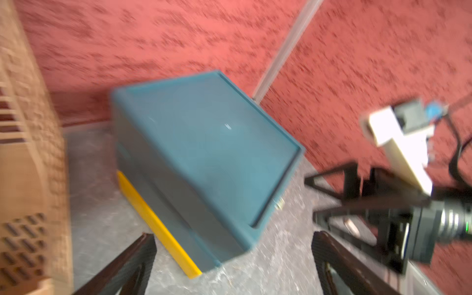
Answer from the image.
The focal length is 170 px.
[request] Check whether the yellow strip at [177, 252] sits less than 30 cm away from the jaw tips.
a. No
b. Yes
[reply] b. Yes
